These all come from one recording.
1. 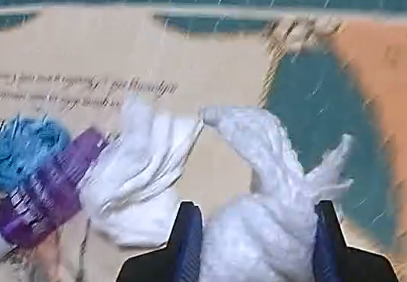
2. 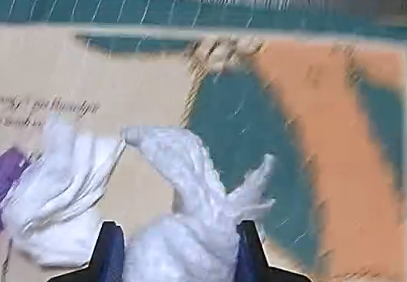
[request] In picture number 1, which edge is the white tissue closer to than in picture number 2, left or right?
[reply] Right.
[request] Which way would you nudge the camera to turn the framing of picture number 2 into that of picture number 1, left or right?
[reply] Left.
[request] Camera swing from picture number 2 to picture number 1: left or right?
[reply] Left.
